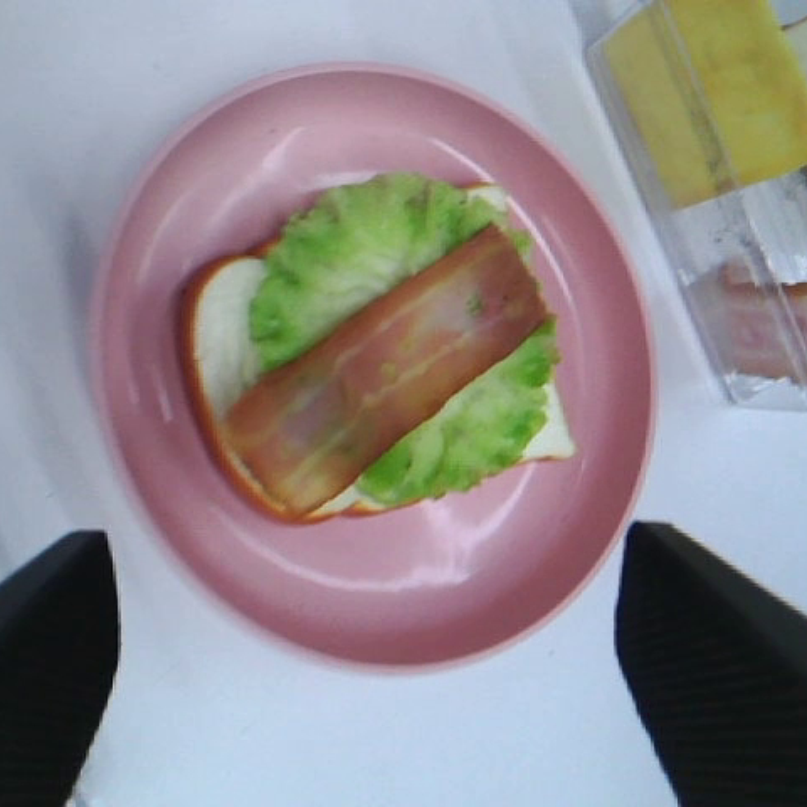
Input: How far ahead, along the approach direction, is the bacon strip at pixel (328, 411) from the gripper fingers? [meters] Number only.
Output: 0.143
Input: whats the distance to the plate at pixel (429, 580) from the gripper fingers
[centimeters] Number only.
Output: 19.0
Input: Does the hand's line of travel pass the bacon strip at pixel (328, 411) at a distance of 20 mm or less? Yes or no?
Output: No
